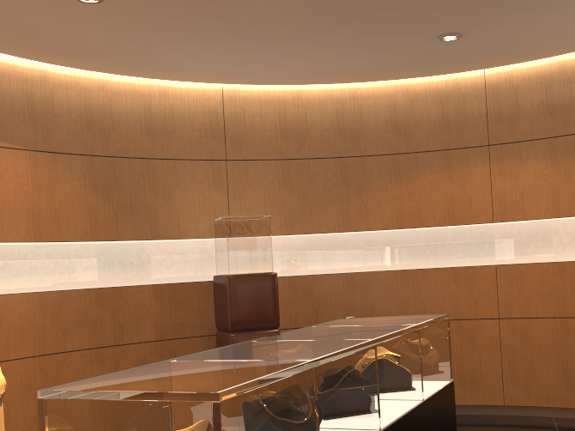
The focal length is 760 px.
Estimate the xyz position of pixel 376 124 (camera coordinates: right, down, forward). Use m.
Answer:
(0.89, -0.90, 7.58)

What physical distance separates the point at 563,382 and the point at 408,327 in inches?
156

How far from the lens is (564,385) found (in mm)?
6781

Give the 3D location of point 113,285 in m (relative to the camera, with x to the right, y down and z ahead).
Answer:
(-1.52, 0.62, 6.79)

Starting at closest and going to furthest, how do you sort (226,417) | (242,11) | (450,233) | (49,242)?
(226,417) < (242,11) < (49,242) < (450,233)

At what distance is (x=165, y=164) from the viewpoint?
23.5ft

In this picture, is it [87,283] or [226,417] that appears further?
[87,283]

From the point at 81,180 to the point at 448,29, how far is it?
3.31 meters

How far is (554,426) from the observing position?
6.52 metres

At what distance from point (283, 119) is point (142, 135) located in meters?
1.40

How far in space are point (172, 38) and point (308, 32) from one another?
1.02m

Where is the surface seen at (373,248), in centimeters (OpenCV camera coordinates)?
(86, 33, 751)

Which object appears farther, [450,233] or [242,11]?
[450,233]

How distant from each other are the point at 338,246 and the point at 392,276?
613mm

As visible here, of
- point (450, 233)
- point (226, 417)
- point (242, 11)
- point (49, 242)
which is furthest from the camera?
point (450, 233)

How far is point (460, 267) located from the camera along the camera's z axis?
7300 mm

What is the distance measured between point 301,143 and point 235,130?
0.66 meters

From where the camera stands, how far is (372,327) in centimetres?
362

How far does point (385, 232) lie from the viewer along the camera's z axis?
7.51 metres

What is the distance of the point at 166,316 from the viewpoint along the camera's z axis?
7.04m

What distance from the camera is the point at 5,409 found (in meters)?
5.95

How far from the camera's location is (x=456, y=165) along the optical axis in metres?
7.36

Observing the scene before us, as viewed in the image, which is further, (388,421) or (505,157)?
(505,157)
